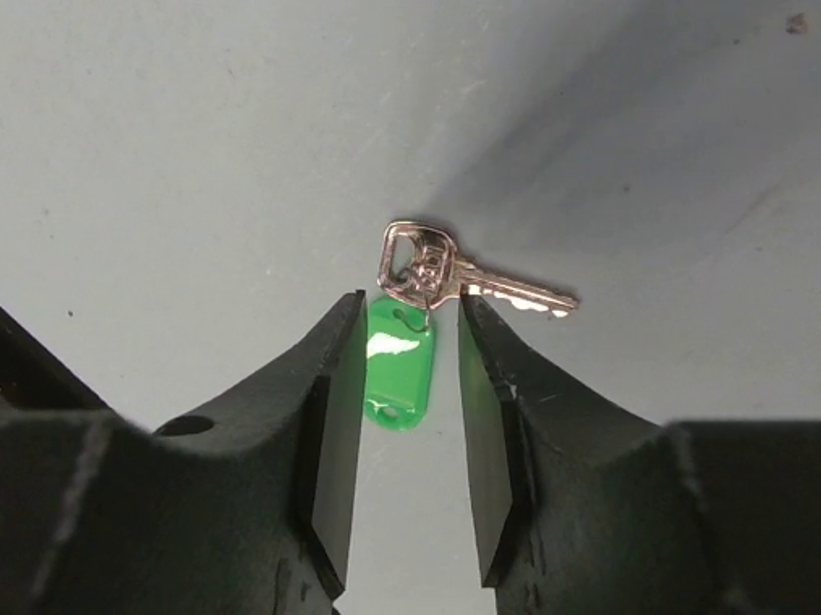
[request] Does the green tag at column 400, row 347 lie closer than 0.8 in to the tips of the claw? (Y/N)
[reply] N
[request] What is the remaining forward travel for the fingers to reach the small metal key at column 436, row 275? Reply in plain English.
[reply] Approximately 0.7 in.
